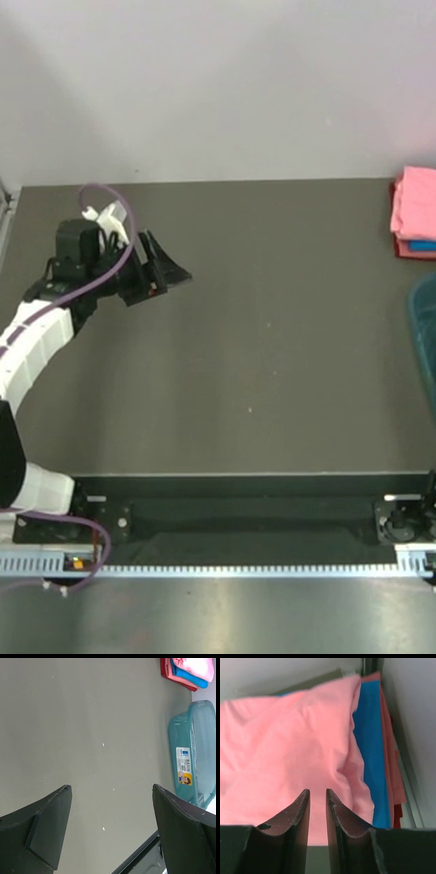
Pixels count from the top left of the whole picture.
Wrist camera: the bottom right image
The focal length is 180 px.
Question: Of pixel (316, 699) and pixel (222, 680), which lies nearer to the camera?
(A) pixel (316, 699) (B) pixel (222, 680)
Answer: (A) pixel (316, 699)

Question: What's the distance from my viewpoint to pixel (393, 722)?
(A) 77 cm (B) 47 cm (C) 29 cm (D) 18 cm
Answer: (C) 29 cm

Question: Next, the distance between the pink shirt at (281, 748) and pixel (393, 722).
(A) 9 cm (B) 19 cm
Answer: (B) 19 cm

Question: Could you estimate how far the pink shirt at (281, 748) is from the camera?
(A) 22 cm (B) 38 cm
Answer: (A) 22 cm

